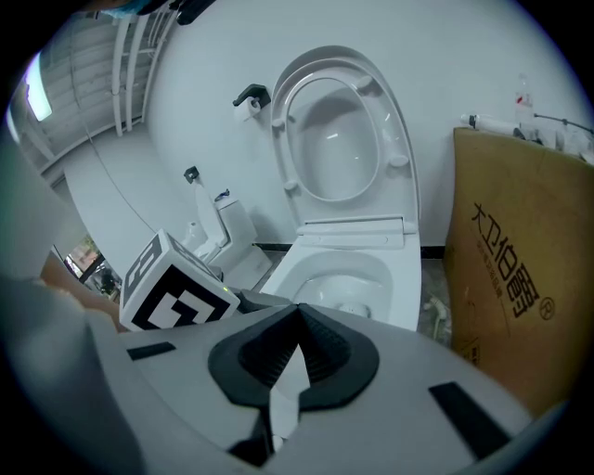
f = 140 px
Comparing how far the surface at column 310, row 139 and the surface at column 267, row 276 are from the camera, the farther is the surface at column 267, row 276.
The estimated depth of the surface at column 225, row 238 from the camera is 85 cm.
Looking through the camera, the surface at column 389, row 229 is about 32 cm away.
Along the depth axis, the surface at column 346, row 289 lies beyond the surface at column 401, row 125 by 23 cm.
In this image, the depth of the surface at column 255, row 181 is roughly 93 cm.
